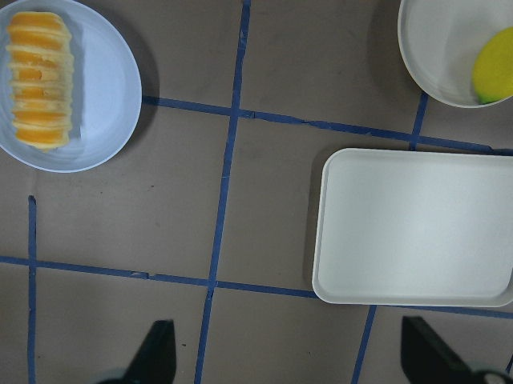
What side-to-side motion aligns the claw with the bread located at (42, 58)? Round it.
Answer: left by 25 centimeters
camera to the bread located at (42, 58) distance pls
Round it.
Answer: 41 centimeters
